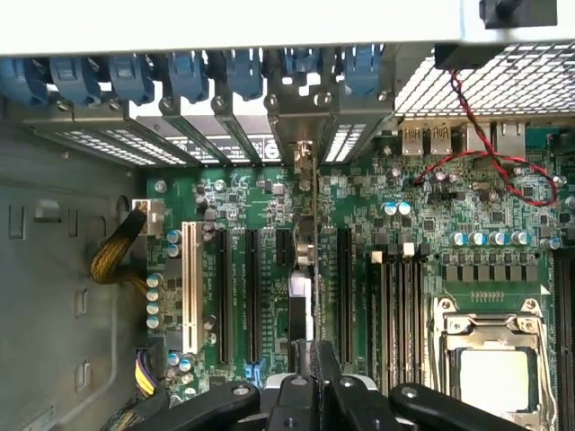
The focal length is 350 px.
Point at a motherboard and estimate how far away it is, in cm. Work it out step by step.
Pixel: (432, 282)
Endpoints: (148, 279), (568, 279)
Size in the image = 568 - 148 = 420 px
True size ≈ 28.0 cm
Distance = focal length · true size / size in the image = 350 · 28.0 / 420 = 23.3 cm
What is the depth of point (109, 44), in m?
0.093
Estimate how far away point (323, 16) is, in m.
0.090
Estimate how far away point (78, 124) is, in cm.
14.0
